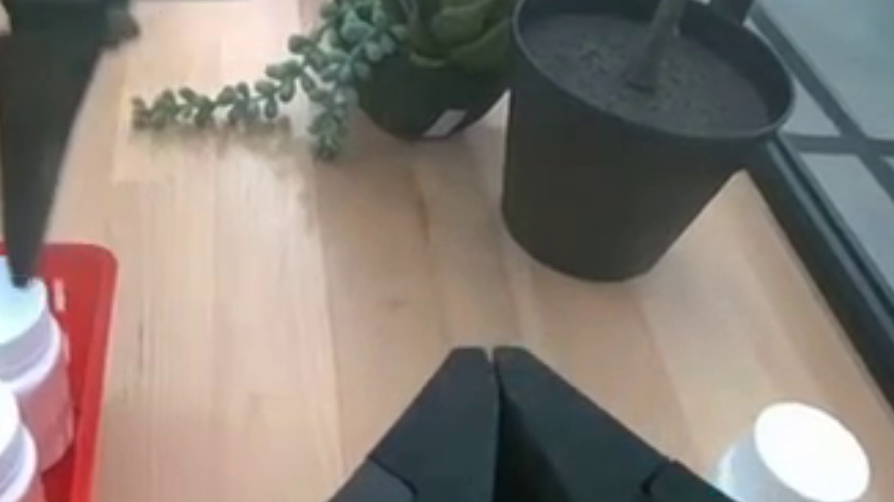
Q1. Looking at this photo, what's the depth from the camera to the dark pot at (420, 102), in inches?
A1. 17.0 in

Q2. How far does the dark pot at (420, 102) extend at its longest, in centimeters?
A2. 6.4 cm

